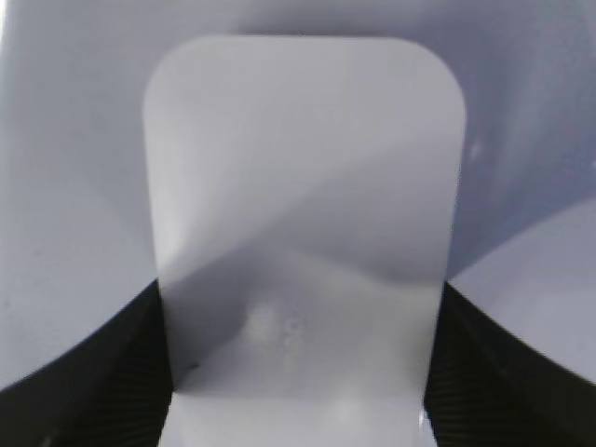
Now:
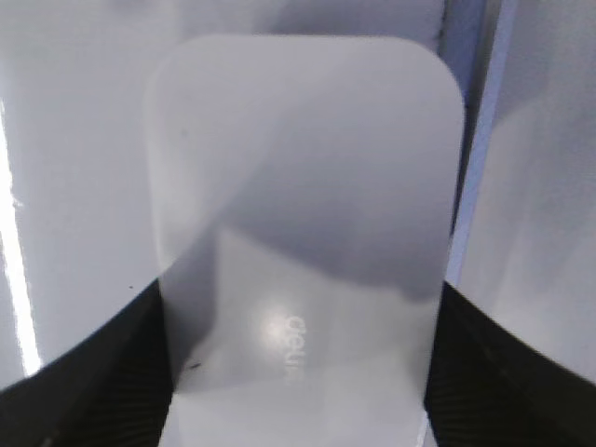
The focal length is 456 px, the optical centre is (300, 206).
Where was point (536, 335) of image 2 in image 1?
out of view
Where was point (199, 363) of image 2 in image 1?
moved
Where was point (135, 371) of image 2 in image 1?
on the gripper
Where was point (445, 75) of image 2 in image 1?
moved
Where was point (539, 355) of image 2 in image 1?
on the gripper
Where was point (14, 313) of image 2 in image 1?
out of view
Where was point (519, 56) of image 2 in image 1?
out of view
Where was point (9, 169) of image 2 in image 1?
out of view
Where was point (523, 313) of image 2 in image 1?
out of view
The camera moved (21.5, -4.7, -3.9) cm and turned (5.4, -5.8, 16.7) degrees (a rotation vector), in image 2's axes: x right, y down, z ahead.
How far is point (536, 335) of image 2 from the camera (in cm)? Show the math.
In image 1: out of view, so can't triangulate
Depth by eye ~ 15.9 cm
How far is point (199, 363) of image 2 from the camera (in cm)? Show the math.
In image 1: it moved, so can't triangulate
Depth by eye ~ 11.0 cm
